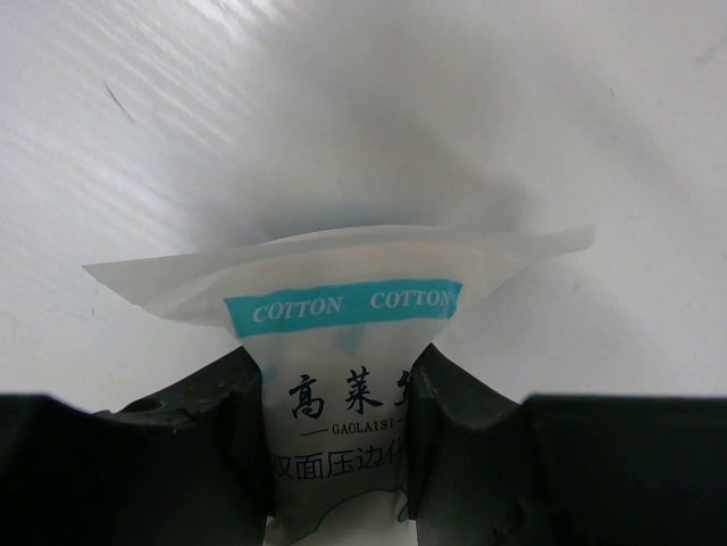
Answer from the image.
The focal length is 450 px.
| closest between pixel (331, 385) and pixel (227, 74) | pixel (331, 385) |
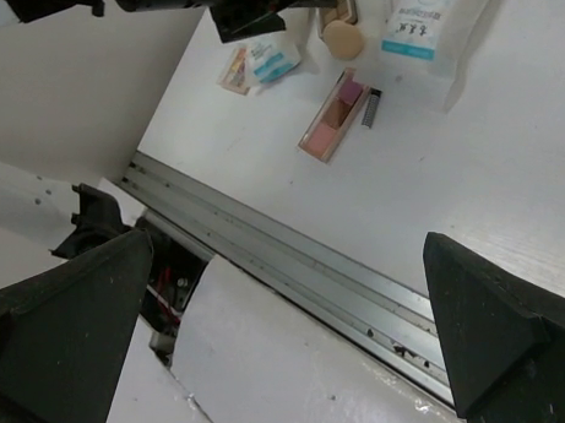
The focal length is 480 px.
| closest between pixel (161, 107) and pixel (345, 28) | pixel (345, 28) |
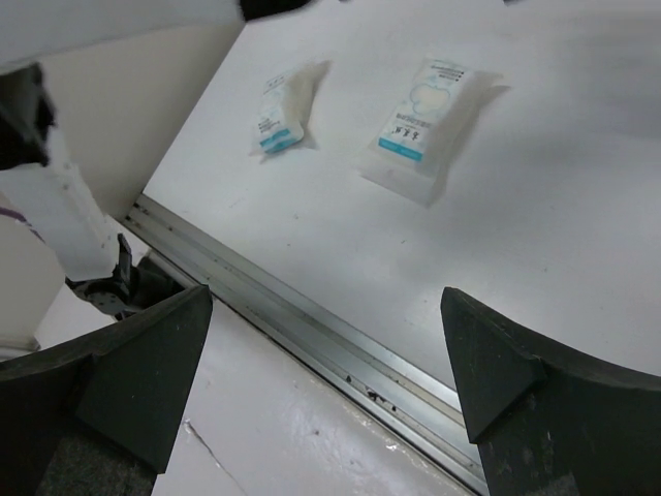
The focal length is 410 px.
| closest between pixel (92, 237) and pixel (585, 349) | pixel (585, 349) |
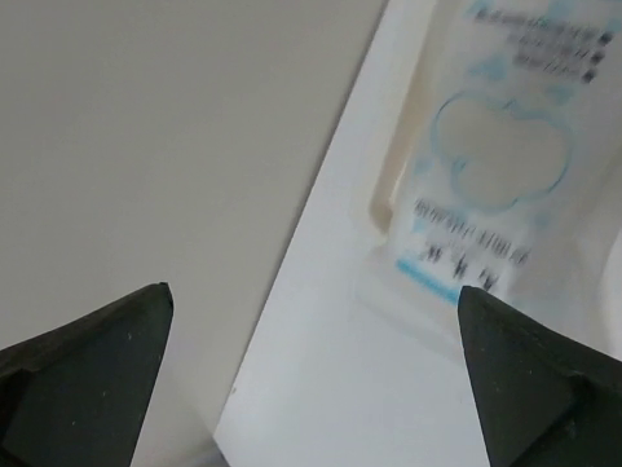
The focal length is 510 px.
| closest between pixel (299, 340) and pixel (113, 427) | pixel (113, 427) |
